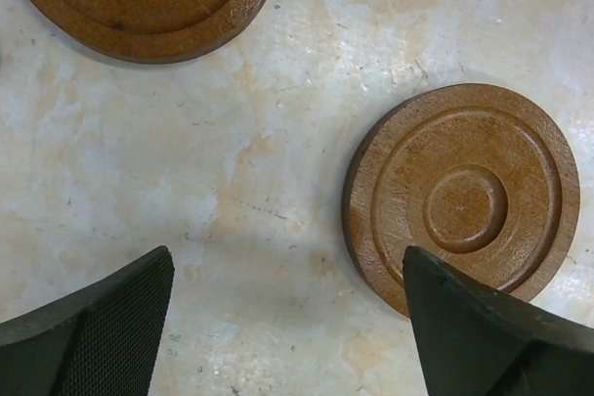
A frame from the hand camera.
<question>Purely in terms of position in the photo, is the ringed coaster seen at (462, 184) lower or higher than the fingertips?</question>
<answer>higher</answer>
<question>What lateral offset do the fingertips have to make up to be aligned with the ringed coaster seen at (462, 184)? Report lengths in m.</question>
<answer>0.08 to the right</answer>
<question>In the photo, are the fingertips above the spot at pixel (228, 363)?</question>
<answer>yes</answer>
